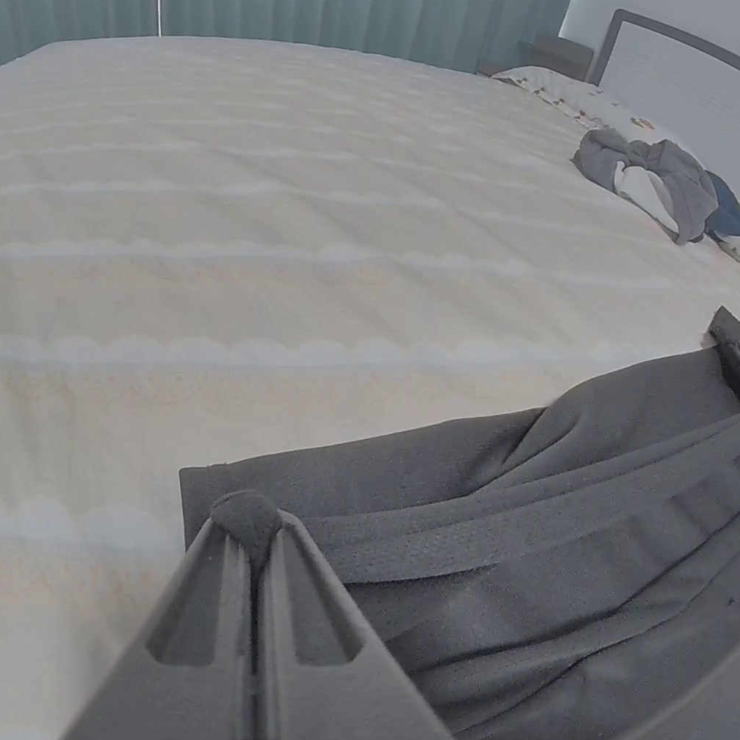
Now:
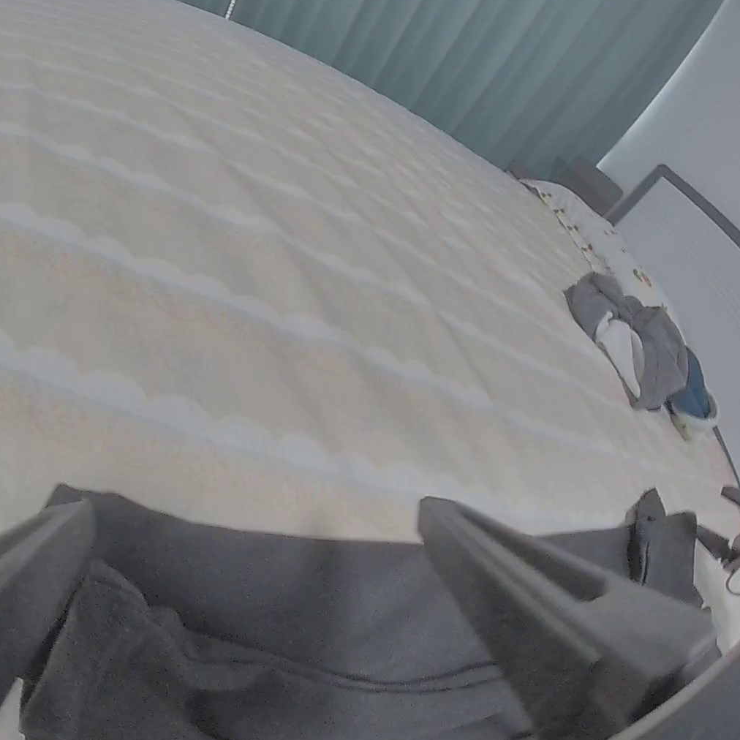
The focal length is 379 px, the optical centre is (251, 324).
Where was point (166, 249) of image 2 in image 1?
[195, 232]
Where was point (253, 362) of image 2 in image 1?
[307, 294]
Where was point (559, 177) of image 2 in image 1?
[528, 59]
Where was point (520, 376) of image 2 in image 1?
[553, 241]
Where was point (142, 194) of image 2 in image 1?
[156, 197]
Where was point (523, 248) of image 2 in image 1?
[516, 135]
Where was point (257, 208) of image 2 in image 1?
[259, 176]
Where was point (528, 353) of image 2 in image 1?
[554, 220]
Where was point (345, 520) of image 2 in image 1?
[439, 398]
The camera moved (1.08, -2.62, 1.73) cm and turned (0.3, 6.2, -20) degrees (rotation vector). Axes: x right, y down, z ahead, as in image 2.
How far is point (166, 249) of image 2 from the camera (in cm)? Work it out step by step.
Match in image 1: (195, 232)
Lens distortion: small
Without the rotation = (195, 232) rotated by (-0.3, -6.2, 20) degrees = (189, 212)
Parallax in y = 212 − 249 = -37 px
Pixels from centre = 212 − 324 = -112 px
Depth = (focal length × move down − pixels from centre × move ahead) / parallax = (379 × (-2.62) − (-112) × 1.73) / (-37) = (-992.98 − (-193.76)) / (-37) = -799.22 / (-37) = 21.6 cm
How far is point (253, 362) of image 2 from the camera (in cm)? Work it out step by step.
Match in image 1: (307, 294)
Lens distortion: small
Without the rotation = (307, 294) rotated by (-0.3, -6.2, 20) degrees = (273, 310)
Parallax in y = 310 − 362 = -52 px
Pixels from centre = 310 − 324 = -14 px
Depth = (focal length × move down − pixels from centre × move ahead) / parallax = (379 × (-2.62) − (-14) × 1.73) / (-52) = (-992.98 − (-24.22)) / (-52) = -968.76 / (-52) = 18.6 cm
